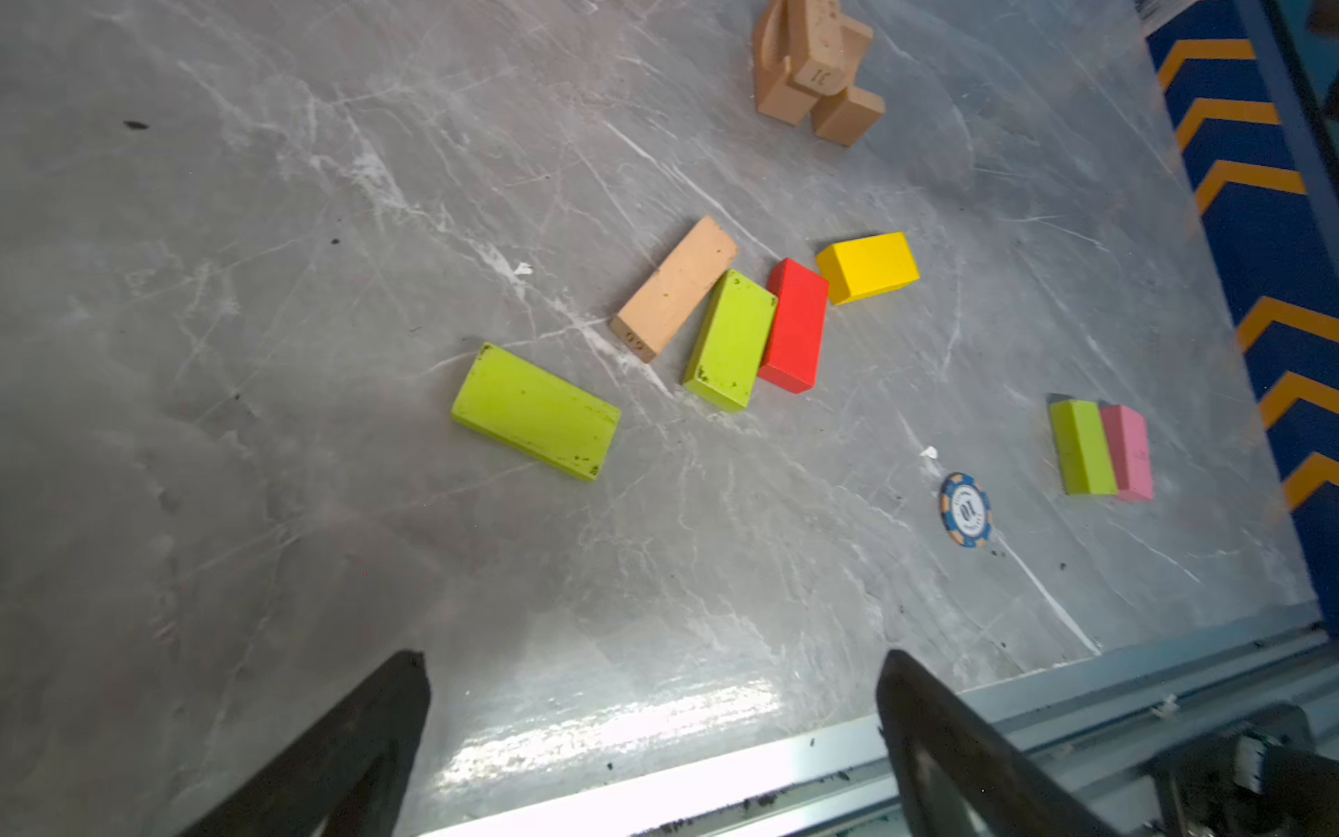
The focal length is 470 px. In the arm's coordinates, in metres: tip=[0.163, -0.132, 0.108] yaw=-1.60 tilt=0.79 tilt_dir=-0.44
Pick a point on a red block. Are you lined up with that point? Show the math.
Red block: pixel (797, 286)
Going straight down, the gripper lands at: (551, 609)
Offset right in the image ≈ 0.118 m
Offset up in the image ≈ 0.146 m
Image right, in the arm's axes = (cos(yaw), sin(yaw)) = (cos(-1.60), sin(-1.60)) = (-0.029, -1.000)
Image up, in the arm's axes = (-sin(yaw), cos(yaw)) = (1.000, -0.029)
Move = offset right × image right + offset up × image up = 0.118 × (-0.029, -1.000) + 0.146 × (1.000, -0.029) = (0.143, -0.122) m
New position = tip + move = (0.163, -0.132) + (0.143, -0.122) = (0.306, -0.254) m
Distance to move = √(0.143² + (-0.122)²) = 0.188 m
Lined up (within 0.02 m)? 0.188 ≥ 0.02, so no
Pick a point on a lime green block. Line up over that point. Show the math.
Lime green block: pixel (513, 402)
Going straight down, the gripper lands at: (551, 609)
Offset right in the image ≈ -0.021 m
Offset up in the image ≈ 0.073 m
Image right, in the arm's axes = (cos(yaw), sin(yaw)) = (cos(-1.60), sin(-1.60)) = (-0.029, -1.000)
Image up, in the arm's axes = (-sin(yaw), cos(yaw)) = (1.000, -0.029)
Move = offset right × image right + offset up × image up = -0.021 × (-0.029, -1.000) + 0.073 × (1.000, -0.029) = (0.074, 0.019) m
New position = tip + move = (0.163, -0.132) + (0.074, 0.019) = (0.237, -0.113) m
Distance to move = √(0.074² + 0.019²) = 0.076 m
Lined up before the move (within 0.02 m)? 0.076 ≥ 0.02, so no
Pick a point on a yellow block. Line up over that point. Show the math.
Yellow block: pixel (867, 266)
Going straight down, the gripper lands at: (551, 609)
Offset right in the image ≈ 0.169 m
Offset up in the image ≈ 0.166 m
Image right, in the arm's axes = (cos(yaw), sin(yaw)) = (cos(-1.60), sin(-1.60)) = (-0.029, -1.000)
Image up, in the arm's axes = (-sin(yaw), cos(yaw)) = (1.000, -0.029)
Move = offset right × image right + offset up × image up = 0.169 × (-0.029, -1.000) + 0.166 × (1.000, -0.029) = (0.161, -0.174) m
New position = tip + move = (0.163, -0.132) + (0.161, -0.174) = (0.324, -0.306) m
Distance to move = √(0.161² + (-0.174)²) = 0.237 m
Lined up before the move (within 0.02 m)? 0.237 ≥ 0.02, so no
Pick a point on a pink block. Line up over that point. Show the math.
Pink block: pixel (1127, 428)
Going straight down, the gripper lands at: (551, 609)
Offset right in the image ≈ 0.401 m
Offset up in the image ≈ 0.094 m
Image right, in the arm's axes = (cos(yaw), sin(yaw)) = (cos(-1.60), sin(-1.60)) = (-0.029, -1.000)
Image up, in the arm's axes = (-sin(yaw), cos(yaw)) = (1.000, -0.029)
Move = offset right × image right + offset up × image up = 0.401 × (-0.029, -1.000) + 0.094 × (1.000, -0.029) = (0.082, -0.404) m
New position = tip + move = (0.163, -0.132) + (0.082, -0.404) = (0.245, -0.536) m
Distance to move = √(0.082² + (-0.404)²) = 0.412 m
Lined up before the move (within 0.02 m)? 0.412 ≥ 0.02, so no
